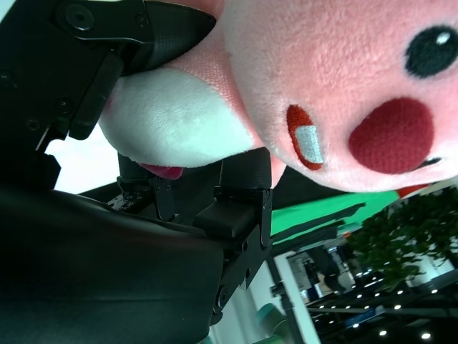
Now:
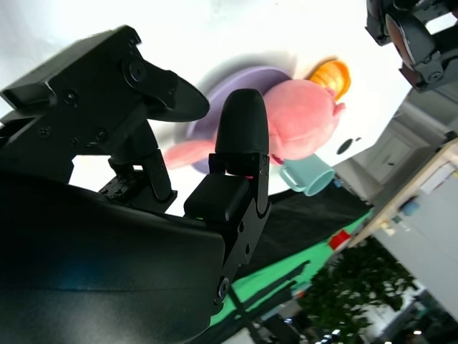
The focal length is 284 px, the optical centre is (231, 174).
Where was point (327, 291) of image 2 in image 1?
[381, 233]
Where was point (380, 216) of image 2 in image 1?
out of view
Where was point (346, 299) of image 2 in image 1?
[400, 245]
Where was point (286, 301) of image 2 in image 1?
[329, 239]
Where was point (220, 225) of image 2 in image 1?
on the gripper
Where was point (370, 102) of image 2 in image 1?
out of view
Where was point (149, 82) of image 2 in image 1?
on the gripper
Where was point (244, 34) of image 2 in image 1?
out of view
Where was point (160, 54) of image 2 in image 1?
out of view
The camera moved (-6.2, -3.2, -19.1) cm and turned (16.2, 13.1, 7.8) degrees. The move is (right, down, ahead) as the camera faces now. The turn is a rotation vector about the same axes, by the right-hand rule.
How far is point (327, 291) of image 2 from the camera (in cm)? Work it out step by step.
Same point in image 1: (381, 233)
Lens distortion: small
With the camera's turn undone = (381, 233) rotated by (-16.2, -13.1, -7.8) degrees = (327, 297)
Shift in y = 297 - 291 = 6 px, too small to triangulate
Depth ~ 363.3 cm
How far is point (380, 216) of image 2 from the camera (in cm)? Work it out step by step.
Same point in image 1: out of view, so can't triangulate
Depth ~ 206.9 cm
